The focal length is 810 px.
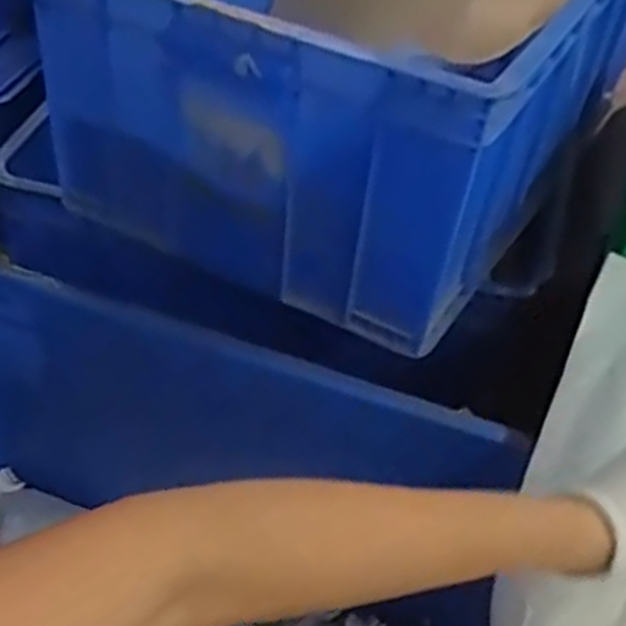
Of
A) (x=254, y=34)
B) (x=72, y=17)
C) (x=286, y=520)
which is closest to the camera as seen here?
(x=286, y=520)

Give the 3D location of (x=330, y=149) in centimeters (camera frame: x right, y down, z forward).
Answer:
(0.8, -11.5, 65.7)

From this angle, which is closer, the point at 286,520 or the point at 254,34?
the point at 286,520

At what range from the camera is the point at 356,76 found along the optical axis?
2.001ft

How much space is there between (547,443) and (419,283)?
0.535 feet

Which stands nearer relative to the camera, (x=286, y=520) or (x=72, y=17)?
(x=286, y=520)

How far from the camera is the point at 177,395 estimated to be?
2.429ft

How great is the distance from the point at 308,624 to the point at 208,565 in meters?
0.541

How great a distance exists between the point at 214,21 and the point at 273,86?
0.216ft

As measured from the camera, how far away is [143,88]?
737 millimetres

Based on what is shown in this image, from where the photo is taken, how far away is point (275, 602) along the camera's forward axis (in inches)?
13.87

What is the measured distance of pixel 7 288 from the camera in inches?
29.74

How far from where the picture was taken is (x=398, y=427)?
66.3cm

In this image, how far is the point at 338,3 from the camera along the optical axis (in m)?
1.048

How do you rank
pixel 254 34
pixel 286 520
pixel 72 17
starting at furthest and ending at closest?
1. pixel 72 17
2. pixel 254 34
3. pixel 286 520

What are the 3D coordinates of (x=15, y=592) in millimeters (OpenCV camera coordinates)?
(-109, 101, 273)

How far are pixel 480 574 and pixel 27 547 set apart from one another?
0.224 meters

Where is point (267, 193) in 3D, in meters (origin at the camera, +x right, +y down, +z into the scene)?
(-0.041, -0.093, 0.713)

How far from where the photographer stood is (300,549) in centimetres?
34.7

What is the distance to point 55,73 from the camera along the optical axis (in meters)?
0.795

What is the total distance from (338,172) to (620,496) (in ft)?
1.117

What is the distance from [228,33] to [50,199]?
0.335 m
